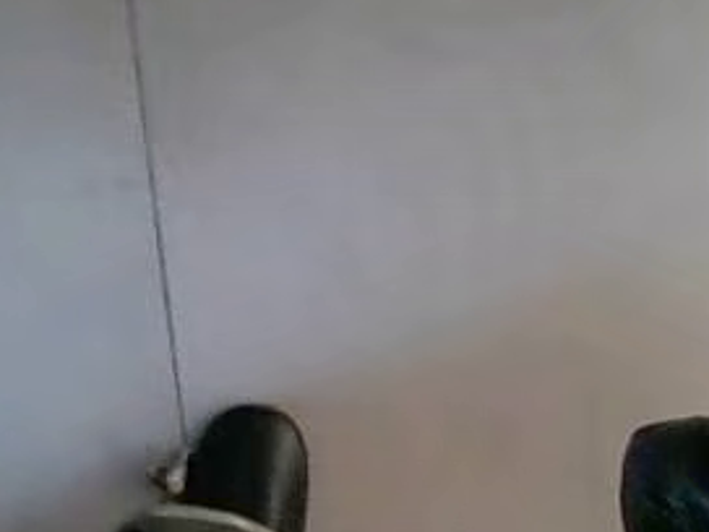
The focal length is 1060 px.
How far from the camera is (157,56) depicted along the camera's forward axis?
0.64 meters

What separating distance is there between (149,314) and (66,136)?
12.1 cm

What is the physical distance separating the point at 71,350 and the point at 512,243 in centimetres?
27.6

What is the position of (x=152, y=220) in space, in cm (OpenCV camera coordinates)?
(-12.4, -2.7, 63.5)

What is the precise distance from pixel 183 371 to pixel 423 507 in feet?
0.55

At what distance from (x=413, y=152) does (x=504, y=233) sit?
0.234ft

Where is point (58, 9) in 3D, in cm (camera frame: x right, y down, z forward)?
(-18.2, -15.7, 64.0)

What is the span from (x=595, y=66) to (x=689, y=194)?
91 mm

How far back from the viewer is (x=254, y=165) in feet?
2.09

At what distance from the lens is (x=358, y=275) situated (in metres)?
0.64

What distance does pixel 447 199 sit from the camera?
635mm

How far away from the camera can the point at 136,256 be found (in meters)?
0.64

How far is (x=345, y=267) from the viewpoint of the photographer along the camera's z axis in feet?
2.09

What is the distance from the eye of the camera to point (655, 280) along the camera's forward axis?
638 mm

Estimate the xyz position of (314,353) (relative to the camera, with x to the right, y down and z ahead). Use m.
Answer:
(-0.026, 0.053, 0.638)

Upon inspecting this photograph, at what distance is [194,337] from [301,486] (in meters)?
0.11

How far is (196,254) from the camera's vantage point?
0.64m

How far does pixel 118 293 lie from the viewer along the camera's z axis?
641 millimetres
